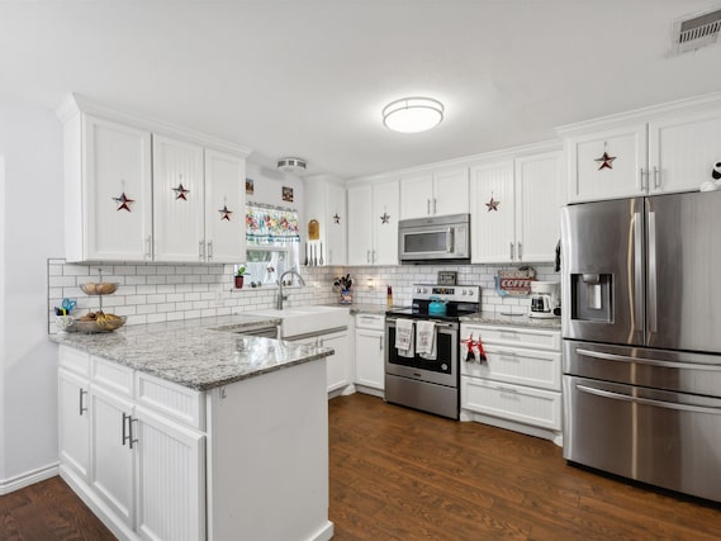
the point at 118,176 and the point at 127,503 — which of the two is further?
the point at 118,176

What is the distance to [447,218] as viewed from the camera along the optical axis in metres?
3.72

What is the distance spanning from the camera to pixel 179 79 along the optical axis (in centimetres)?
208

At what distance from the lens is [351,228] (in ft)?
14.5

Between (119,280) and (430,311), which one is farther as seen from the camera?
(430,311)

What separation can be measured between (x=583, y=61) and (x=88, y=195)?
290cm

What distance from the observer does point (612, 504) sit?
2.21m

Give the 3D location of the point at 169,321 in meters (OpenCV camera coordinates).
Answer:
(-1.54, 0.41, 3.05)

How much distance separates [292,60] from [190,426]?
1.73 metres

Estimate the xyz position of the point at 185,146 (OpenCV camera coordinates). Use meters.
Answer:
(-1.31, -0.93, 2.83)

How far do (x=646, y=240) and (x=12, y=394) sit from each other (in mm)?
3978

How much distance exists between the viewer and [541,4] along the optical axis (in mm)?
1564

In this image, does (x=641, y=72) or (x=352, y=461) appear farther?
(x=352, y=461)

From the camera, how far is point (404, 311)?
3.83 m

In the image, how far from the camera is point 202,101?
7.75ft

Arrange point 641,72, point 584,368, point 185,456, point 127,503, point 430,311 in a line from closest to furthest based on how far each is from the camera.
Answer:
point 185,456 < point 127,503 < point 641,72 < point 584,368 < point 430,311

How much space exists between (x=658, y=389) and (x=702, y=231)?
0.96 meters

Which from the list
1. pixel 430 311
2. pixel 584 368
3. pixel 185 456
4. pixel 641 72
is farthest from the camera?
pixel 430 311

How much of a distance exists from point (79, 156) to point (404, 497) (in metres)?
2.84

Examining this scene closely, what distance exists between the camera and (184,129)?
2.77 metres

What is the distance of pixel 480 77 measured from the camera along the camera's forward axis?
213 centimetres

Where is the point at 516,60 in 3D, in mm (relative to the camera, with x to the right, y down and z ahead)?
(784, -1061, 1962)

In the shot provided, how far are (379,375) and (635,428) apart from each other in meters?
2.08
